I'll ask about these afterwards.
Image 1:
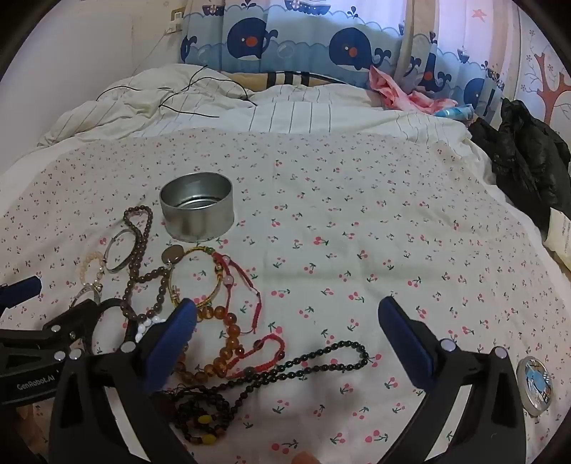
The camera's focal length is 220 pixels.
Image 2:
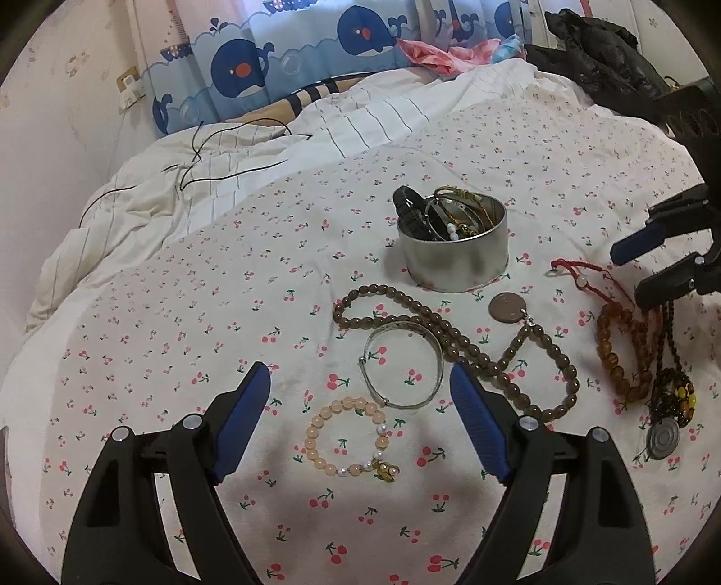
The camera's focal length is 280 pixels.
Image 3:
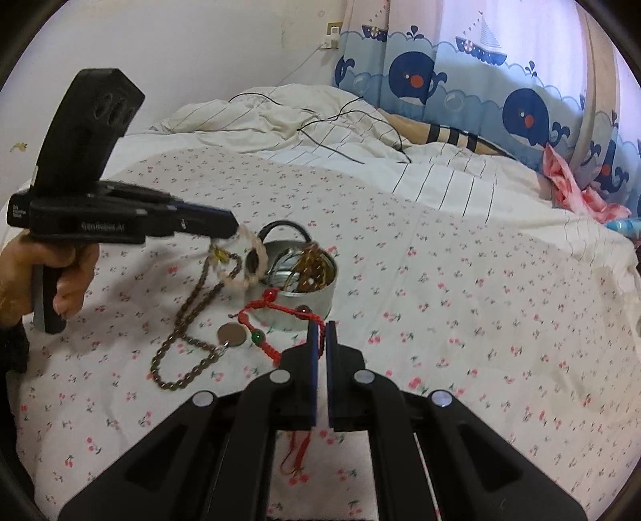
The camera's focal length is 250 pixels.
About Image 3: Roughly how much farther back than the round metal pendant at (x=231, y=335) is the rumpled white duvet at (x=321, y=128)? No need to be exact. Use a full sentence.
The additional distance from the camera to the rumpled white duvet at (x=321, y=128), beyond the round metal pendant at (x=231, y=335), is 0.45 m.

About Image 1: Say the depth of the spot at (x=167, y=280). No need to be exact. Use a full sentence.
The z-distance from the camera to the spot at (x=167, y=280) is 0.19 m.

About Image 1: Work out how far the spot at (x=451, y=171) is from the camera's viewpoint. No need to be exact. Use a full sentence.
The camera sees the spot at (x=451, y=171) at a depth of 0.40 m.

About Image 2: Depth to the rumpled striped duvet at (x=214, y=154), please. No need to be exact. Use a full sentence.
By my estimate, the rumpled striped duvet at (x=214, y=154) is 0.57 m from the camera.

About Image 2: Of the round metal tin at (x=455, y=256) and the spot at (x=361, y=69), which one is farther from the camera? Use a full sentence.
From the camera's viewpoint, the farther of the spot at (x=361, y=69) and the round metal tin at (x=455, y=256) is the spot at (x=361, y=69).

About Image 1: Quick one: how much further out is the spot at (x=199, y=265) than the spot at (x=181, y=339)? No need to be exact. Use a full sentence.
The depth gap between the spot at (x=181, y=339) and the farther spot at (x=199, y=265) is 0.12 m.

